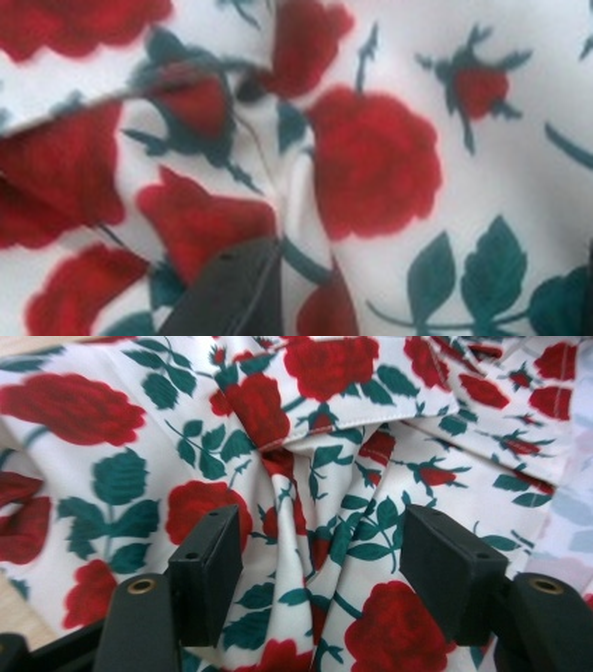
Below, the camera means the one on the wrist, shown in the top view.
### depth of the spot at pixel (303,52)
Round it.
approx. 13 cm

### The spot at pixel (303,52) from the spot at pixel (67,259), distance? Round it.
approx. 6 cm

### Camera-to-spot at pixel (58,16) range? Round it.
approx. 13 cm

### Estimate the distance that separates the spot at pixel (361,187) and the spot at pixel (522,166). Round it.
approx. 3 cm

